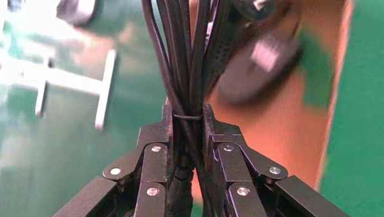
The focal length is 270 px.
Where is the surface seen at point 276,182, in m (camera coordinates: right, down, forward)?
(0.031, 0.027, 0.102)

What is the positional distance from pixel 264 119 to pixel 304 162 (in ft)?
0.220

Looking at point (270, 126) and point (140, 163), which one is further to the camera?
point (270, 126)

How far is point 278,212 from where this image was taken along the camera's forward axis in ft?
0.338

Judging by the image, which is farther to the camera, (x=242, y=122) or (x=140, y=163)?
(x=242, y=122)

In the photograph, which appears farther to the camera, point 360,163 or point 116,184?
point 360,163

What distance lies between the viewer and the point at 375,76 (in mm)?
286

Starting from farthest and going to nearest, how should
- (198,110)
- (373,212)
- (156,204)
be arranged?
(373,212), (198,110), (156,204)

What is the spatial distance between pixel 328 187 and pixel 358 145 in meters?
0.053

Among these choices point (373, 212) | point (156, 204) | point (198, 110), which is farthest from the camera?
point (373, 212)

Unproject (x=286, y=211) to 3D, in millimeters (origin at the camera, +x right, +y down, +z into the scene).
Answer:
(34, 37, 99)

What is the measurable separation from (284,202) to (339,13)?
0.285m

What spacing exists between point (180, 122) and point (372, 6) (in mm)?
271

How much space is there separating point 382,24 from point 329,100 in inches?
3.56

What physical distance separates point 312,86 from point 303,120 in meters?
0.040

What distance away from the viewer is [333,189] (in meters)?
0.290

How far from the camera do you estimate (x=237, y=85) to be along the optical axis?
0.365m

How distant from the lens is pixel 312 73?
31.7cm

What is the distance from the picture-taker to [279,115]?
1.085ft

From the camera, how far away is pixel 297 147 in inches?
12.37

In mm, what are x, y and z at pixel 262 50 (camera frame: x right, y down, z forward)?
(89, -75, 352)

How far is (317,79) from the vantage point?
12.35 inches

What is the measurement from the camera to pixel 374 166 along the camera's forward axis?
276 millimetres
